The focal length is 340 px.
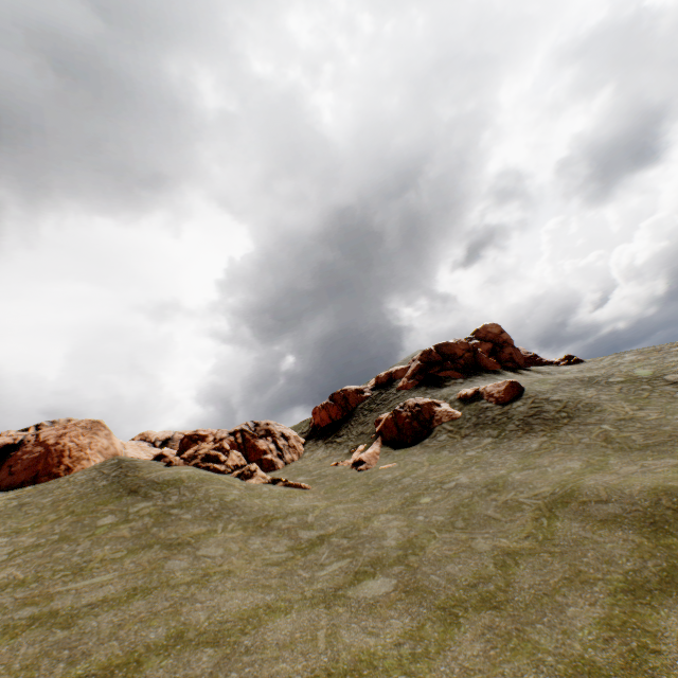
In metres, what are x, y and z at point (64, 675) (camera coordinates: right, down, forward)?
(-6.21, 7.60, 7.66)

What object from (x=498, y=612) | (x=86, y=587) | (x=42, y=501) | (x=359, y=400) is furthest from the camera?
(x=359, y=400)

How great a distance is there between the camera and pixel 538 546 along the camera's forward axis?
35.8 feet

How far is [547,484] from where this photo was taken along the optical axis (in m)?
14.3

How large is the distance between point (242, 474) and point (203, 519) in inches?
310

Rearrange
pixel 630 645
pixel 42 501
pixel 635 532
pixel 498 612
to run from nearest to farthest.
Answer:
pixel 630 645
pixel 498 612
pixel 635 532
pixel 42 501

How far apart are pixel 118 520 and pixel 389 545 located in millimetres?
12981

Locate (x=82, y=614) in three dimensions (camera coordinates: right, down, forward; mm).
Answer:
(-7371, 7918, 9727)

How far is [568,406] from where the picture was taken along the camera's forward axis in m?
22.5

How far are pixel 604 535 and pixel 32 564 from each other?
20.2 m

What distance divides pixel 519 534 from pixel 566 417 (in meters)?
12.8

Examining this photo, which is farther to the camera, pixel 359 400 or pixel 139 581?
pixel 359 400

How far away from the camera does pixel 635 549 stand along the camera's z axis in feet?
31.5

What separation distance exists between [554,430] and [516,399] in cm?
493

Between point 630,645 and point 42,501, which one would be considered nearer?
point 630,645

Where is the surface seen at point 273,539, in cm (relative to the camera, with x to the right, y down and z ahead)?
(-276, 849, 1434)

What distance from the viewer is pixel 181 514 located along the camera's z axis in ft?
54.4

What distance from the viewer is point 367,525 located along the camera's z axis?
14781 millimetres

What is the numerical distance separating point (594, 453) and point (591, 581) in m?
9.49

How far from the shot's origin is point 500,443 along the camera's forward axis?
70.7 feet

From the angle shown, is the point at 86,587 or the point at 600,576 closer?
the point at 600,576

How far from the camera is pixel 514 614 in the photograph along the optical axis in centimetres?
846

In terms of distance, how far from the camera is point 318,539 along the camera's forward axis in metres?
14.1
